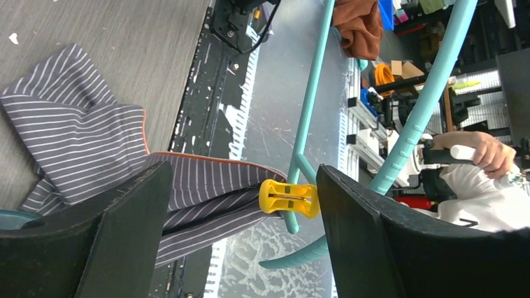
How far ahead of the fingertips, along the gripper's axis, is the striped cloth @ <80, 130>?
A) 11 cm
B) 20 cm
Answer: A) 11 cm
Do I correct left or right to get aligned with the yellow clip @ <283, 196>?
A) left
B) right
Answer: B) right
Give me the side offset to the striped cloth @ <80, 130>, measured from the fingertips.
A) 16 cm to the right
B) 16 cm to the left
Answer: B) 16 cm to the left
